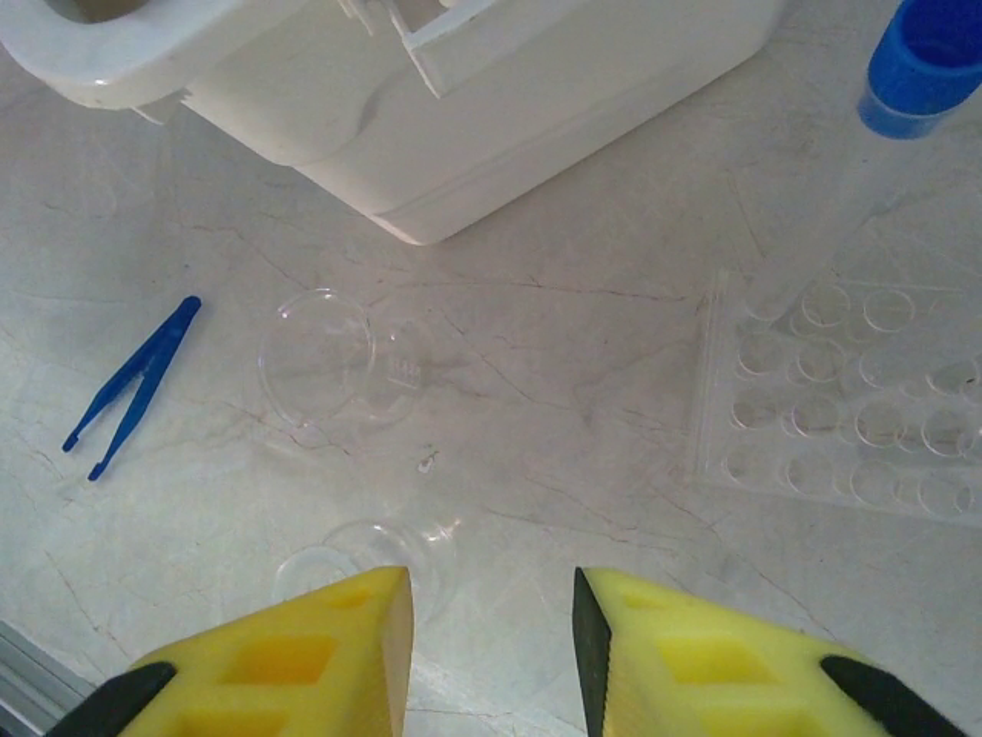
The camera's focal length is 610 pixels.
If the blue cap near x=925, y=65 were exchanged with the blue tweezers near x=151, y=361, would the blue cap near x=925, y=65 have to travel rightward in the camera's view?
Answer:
no
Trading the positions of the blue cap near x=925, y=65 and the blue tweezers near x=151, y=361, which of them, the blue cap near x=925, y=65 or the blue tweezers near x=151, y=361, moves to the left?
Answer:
the blue cap
